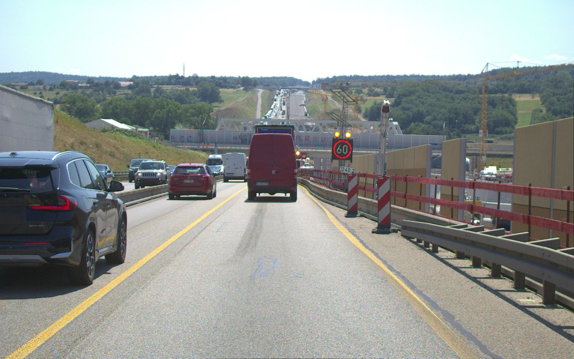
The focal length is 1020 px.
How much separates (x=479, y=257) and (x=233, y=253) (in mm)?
4795

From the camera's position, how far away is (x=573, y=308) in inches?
425

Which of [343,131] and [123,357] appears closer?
[123,357]

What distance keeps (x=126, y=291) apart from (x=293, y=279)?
92.5 inches

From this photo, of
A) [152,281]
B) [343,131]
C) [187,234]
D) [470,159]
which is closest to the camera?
[152,281]

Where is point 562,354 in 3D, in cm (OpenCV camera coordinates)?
(224, 143, 827)

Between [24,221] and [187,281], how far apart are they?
8.47 ft

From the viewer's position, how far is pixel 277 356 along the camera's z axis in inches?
319

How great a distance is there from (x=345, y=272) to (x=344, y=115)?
5468 centimetres

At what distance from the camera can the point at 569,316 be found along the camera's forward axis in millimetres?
10230

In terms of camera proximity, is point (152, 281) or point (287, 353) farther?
point (152, 281)

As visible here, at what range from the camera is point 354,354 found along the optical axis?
8.16m

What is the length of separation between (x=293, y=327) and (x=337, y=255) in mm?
7220

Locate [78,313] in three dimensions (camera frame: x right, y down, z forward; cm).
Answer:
(-204, 135, 1008)

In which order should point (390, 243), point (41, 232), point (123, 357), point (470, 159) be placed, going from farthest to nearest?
point (470, 159) > point (390, 243) > point (41, 232) > point (123, 357)

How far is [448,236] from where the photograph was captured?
53.6 feet

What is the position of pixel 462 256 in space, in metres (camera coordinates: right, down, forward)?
(2.86, 1.29, 16.48)

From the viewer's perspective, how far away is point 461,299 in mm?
11355

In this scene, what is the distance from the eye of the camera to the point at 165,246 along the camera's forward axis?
1791 cm

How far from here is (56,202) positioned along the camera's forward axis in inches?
438

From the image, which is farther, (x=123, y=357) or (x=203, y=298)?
(x=203, y=298)

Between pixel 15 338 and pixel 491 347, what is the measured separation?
4.02 m

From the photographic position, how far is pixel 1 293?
1163 cm
